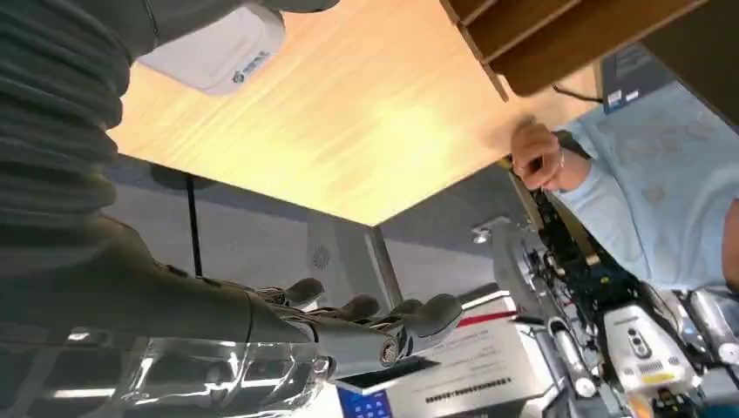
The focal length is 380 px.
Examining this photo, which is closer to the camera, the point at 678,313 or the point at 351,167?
the point at 351,167

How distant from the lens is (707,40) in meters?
0.255

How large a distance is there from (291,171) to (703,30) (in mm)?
403

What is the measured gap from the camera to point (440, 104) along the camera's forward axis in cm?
43.7

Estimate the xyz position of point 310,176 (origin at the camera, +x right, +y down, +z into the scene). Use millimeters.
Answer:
(-79, -47, 500)

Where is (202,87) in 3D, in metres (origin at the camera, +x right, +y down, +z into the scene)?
(-0.127, -0.095, 0.285)

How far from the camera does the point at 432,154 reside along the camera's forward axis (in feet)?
1.768

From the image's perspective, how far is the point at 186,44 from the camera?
248 mm

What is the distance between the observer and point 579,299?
1.873m

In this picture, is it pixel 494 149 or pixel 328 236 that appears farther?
pixel 328 236

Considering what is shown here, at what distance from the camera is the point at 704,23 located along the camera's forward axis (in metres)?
0.262

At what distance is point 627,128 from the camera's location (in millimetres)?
783

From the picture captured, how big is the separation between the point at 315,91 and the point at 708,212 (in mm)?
776

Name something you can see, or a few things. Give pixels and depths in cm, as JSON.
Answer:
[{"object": "white flat sensor", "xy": [214, 48], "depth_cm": 25.7}]

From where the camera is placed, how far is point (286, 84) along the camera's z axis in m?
0.336

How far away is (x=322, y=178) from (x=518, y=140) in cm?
27.4

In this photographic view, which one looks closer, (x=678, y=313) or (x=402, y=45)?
(x=402, y=45)

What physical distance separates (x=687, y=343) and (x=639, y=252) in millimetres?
1241
